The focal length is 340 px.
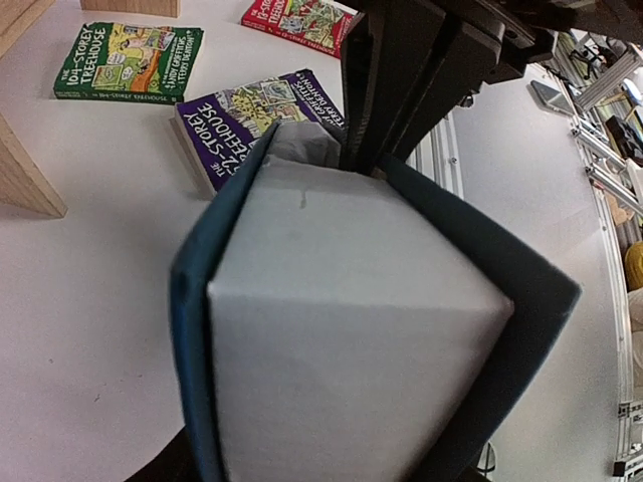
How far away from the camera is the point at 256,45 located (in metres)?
0.483

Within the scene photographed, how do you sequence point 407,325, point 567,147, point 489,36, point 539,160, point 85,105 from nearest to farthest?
1. point 407,325
2. point 489,36
3. point 85,105
4. point 539,160
5. point 567,147

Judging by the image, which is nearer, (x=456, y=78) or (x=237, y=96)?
(x=456, y=78)

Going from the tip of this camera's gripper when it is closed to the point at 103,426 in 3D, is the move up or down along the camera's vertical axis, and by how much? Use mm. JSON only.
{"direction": "down", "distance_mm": 132}

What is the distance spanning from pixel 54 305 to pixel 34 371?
0.242 feet

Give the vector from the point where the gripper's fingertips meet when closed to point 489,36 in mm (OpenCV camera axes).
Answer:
(61, -121, 0)

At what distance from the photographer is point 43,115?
1.142 ft

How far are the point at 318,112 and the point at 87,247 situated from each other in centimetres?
32.4

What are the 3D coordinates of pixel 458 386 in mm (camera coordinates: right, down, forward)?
(26, 27, 53)

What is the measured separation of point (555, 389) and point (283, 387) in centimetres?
53.8

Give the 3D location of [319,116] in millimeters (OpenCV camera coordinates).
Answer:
(10, -153, 426)

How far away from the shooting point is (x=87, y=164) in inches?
13.56

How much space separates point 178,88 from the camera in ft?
1.269

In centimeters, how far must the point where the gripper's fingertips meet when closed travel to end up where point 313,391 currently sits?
5.1

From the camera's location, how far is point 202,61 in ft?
1.454

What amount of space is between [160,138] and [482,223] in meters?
0.406

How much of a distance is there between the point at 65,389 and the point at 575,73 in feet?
15.576

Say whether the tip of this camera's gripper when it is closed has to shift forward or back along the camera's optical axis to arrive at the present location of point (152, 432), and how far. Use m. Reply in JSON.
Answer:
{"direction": "forward", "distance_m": 0.173}

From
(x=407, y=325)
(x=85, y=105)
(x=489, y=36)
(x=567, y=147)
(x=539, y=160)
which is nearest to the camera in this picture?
(x=407, y=325)

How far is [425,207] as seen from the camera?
0.080m

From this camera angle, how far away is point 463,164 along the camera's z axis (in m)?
0.486

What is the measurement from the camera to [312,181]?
9.4 cm

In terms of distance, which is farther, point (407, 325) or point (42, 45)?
point (42, 45)

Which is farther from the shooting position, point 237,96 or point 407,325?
point 237,96

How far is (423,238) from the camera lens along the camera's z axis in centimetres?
6.8

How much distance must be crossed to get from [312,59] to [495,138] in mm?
349

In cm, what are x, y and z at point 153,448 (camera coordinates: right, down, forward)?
(-15.2, 20.4, 26.0)
